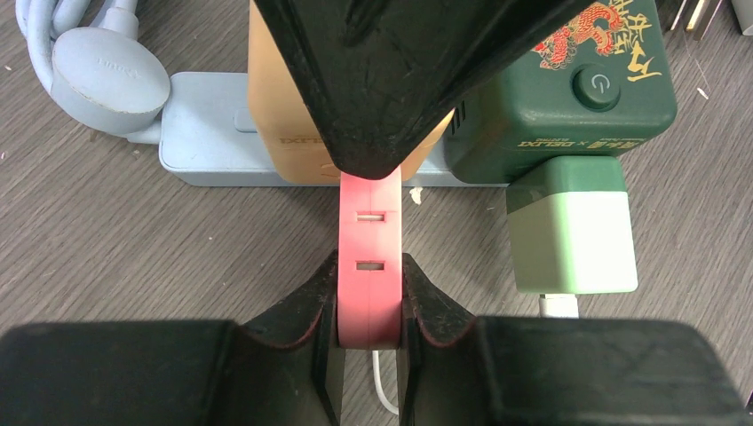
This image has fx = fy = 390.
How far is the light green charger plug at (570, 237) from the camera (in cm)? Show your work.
Actual span ≈ 4.3 cm
Edges: (562, 156), (577, 294)
Apparent span = √((577 − 562)² + (294 − 156)²) = 139 px
Depth = focal length × actual span ÷ apparent span = 390 × 4.3 ÷ 139 = 12.1 cm
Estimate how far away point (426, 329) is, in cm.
7.4
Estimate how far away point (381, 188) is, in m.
0.111
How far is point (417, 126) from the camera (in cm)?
7.5
